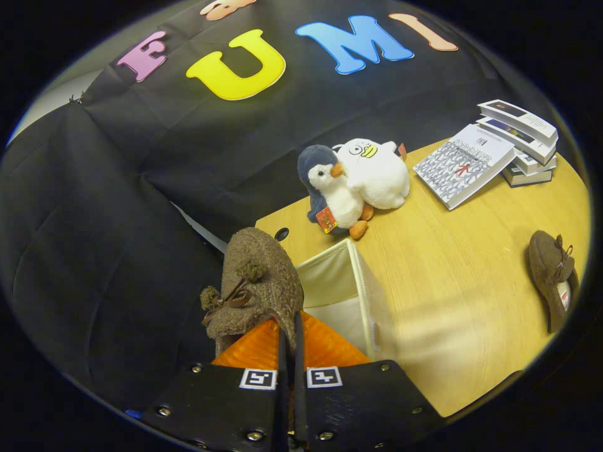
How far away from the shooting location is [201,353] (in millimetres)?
596

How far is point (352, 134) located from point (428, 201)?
41.4 cm

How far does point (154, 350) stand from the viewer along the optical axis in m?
0.453

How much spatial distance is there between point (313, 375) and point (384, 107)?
795 millimetres

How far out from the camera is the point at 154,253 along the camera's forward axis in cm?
63.6

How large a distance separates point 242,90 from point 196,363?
786mm

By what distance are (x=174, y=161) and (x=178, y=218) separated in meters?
0.293

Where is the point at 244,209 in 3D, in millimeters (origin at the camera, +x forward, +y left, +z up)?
(879, 248, 82)

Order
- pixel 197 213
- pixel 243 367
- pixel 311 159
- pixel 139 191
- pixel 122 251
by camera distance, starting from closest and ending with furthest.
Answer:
pixel 243 367 < pixel 311 159 < pixel 122 251 < pixel 139 191 < pixel 197 213

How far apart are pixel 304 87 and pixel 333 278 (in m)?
0.667

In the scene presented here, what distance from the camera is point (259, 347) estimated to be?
9.0 centimetres

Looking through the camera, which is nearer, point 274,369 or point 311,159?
point 274,369

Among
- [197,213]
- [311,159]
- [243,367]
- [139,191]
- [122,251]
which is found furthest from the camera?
[197,213]

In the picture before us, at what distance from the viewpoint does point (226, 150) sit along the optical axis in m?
0.694

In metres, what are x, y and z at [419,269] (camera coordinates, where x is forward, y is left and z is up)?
(0.324, -0.215, -0.087)

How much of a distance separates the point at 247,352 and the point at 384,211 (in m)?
0.446

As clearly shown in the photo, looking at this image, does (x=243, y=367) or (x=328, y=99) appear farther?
(x=328, y=99)

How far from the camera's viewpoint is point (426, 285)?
296 mm

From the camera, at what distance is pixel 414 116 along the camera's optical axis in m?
0.564

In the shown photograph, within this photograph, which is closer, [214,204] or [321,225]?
[321,225]

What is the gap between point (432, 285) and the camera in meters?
0.289

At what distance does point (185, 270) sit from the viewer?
0.726 meters

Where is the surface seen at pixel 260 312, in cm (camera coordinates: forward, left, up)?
(12.4, 2.7, -6.6)
